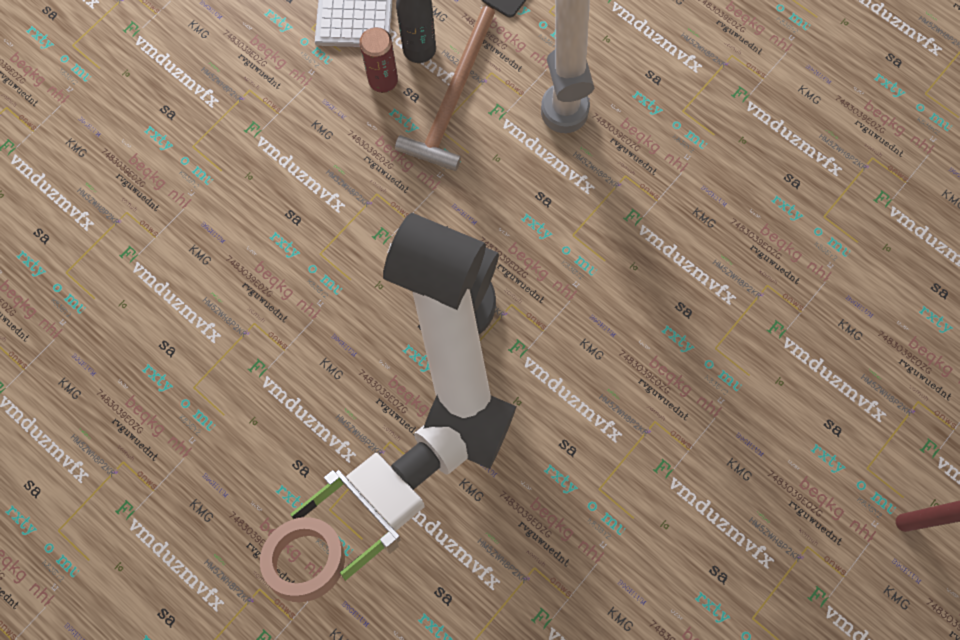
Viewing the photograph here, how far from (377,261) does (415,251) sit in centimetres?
42.9

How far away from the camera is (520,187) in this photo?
5.880 ft

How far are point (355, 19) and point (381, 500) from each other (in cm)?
89.3

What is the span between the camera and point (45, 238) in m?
1.774

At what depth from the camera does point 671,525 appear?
1642mm

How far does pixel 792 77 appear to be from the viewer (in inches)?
72.54

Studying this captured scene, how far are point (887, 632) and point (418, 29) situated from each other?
1.201 meters

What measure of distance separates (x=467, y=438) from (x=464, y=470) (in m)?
0.235

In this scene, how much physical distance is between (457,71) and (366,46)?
0.182 m

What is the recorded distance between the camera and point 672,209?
1780 mm

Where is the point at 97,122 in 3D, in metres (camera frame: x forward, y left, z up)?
(1.830, 0.661, 0.342)

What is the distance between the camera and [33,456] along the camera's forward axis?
5.504 feet

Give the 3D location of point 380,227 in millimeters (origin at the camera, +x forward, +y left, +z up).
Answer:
(1775, 167, 155)

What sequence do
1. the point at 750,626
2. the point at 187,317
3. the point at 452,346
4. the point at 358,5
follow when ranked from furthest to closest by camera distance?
the point at 358,5 → the point at 187,317 → the point at 750,626 → the point at 452,346

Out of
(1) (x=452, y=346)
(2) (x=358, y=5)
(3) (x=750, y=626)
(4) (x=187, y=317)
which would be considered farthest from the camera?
(2) (x=358, y=5)

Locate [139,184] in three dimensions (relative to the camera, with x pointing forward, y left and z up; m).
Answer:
(1.799, 0.579, 0.230)

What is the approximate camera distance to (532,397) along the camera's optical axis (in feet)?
5.566

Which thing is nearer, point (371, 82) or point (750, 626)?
point (750, 626)

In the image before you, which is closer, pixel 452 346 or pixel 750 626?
pixel 452 346

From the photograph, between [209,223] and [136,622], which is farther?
[209,223]

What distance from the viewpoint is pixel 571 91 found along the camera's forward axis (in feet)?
5.514

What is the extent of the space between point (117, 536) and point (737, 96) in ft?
4.123

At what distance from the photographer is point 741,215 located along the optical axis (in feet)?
5.826
